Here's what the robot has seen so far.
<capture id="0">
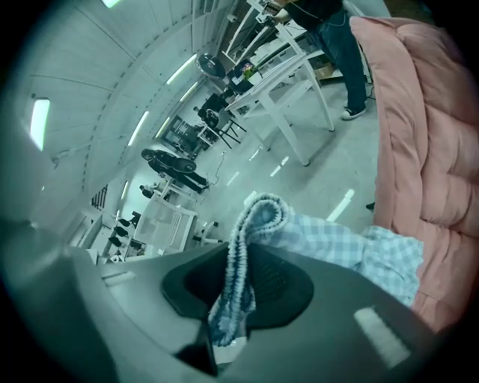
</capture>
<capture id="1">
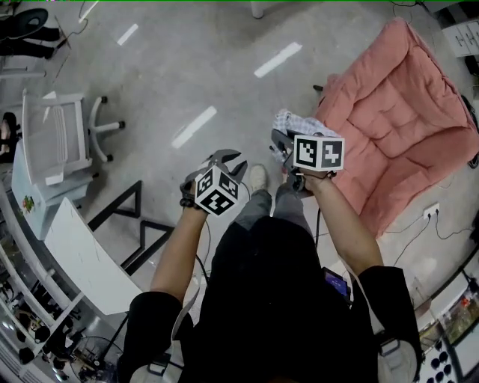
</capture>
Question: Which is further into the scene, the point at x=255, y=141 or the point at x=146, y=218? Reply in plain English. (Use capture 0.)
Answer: That's the point at x=255, y=141.

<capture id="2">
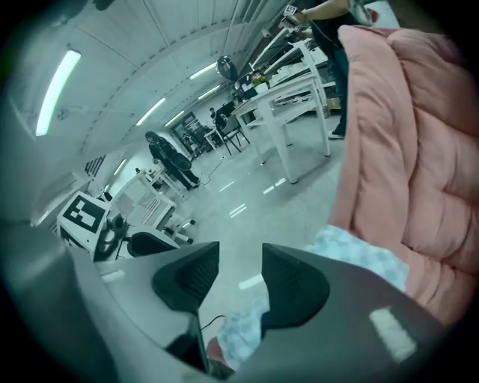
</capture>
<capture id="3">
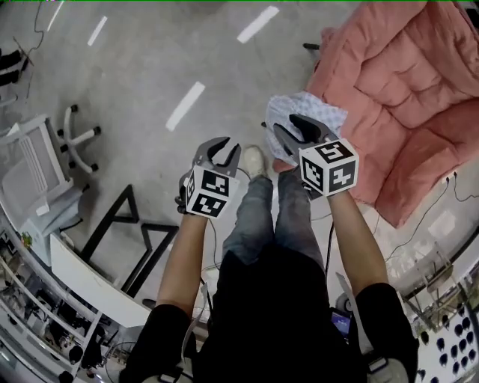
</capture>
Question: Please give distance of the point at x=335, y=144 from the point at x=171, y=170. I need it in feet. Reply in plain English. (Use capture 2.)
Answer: 9.6 feet or so.

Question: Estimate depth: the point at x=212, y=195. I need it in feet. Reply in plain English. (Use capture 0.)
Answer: Maybe 7.0 feet.

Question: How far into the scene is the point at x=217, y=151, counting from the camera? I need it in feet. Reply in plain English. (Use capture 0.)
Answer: About 11.3 feet from the camera.

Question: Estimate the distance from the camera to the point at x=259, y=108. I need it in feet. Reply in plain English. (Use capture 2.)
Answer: I'd estimate 2.2 feet.

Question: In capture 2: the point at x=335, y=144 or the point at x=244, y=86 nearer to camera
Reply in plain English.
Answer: The point at x=244, y=86 is closest.

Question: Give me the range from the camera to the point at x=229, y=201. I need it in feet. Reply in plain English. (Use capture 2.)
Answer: Maybe 4.5 feet.

